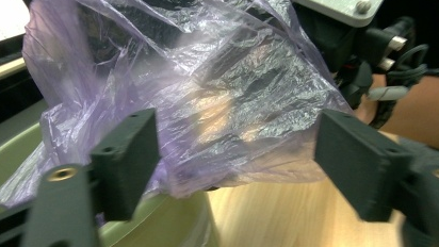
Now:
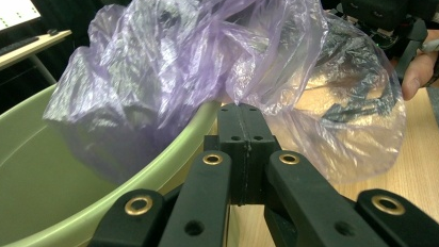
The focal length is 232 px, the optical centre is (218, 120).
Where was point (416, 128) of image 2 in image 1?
hidden
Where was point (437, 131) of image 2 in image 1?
hidden
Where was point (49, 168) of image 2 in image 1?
hidden
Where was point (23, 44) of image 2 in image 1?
[21, 55]
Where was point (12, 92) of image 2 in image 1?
[6, 102]
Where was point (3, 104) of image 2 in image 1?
out of view
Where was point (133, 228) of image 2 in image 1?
on the gripper
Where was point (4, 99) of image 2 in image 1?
out of view
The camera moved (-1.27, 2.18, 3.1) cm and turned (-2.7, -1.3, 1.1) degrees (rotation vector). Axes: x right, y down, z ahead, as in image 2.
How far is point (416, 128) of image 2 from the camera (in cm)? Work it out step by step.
Match in image 1: hidden, so can't triangulate
Depth ≈ 32.0 cm
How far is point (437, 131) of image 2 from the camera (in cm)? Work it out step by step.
Match in image 1: hidden, so can't triangulate
Depth ≈ 30.9 cm
